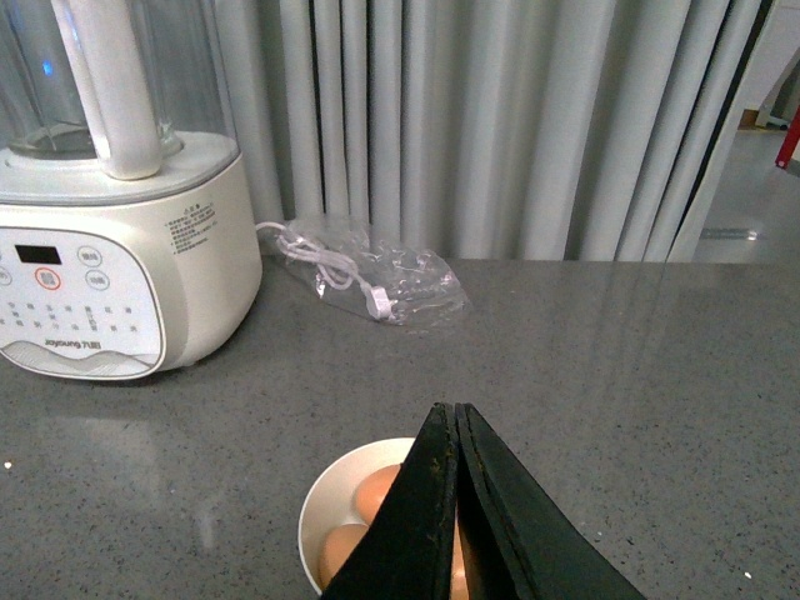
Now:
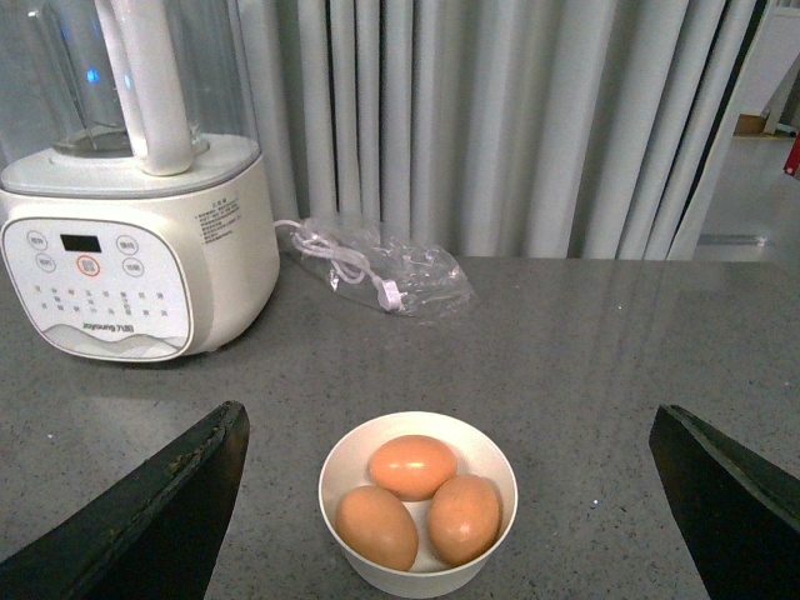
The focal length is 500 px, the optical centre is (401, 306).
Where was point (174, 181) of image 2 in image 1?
[142, 186]
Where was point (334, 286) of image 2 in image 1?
[320, 293]
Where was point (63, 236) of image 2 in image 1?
[18, 247]
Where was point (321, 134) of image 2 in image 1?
[306, 131]
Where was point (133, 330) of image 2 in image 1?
[100, 347]
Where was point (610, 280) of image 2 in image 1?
[609, 284]
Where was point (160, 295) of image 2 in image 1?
[128, 310]
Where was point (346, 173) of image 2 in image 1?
[333, 172]
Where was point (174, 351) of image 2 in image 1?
[146, 369]
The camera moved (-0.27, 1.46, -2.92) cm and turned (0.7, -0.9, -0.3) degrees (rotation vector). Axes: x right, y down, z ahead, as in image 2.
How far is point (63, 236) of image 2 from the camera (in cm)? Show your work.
In image 1: (18, 247)
Lens distortion: small
Corrected for the turn = (18, 247) rotated by (-0.7, 0.9, 0.3) degrees = (31, 252)
Disparity in x = 31 - 63 = -32 px
Pixels from centre = 31 - 401 = -370 px
Depth = (focal length · move right - pixels from centre · move ahead) / disparity = (500 · (-0.27) - (-370) · (-2.92)) / (-32) = (-135 - 1080.4) / (-32) = -1215.4 / (-32) = 38.0 cm
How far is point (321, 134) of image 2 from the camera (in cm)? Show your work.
In image 1: (306, 131)
Lens distortion: small
Corrected for the turn = (306, 131) rotated by (-0.7, 0.9, 0.3) degrees = (315, 138)
Disparity in x = 315 - 321 = -6 px, too small to triangulate
Depth ≈ 60.8 cm
